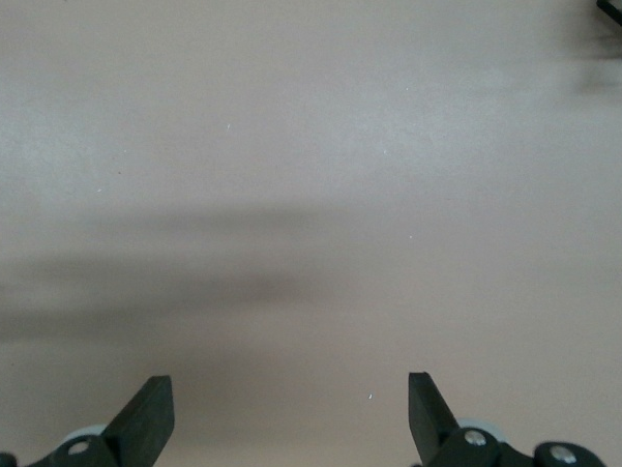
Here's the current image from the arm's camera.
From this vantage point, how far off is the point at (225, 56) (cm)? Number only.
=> 47.4
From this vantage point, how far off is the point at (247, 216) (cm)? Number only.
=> 50.7
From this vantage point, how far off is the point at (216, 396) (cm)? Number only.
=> 55.5
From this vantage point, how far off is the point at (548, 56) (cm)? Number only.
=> 45.1
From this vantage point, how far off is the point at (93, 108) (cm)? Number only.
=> 49.5
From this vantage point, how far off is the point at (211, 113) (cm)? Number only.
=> 48.7
